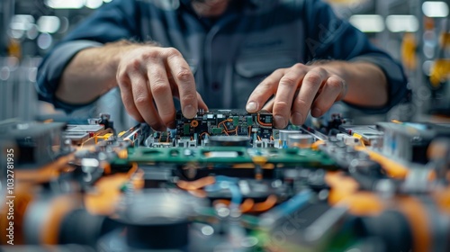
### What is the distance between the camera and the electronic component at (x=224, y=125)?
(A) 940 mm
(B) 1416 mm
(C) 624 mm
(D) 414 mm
(A)

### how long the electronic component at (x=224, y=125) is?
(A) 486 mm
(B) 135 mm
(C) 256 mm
(B)

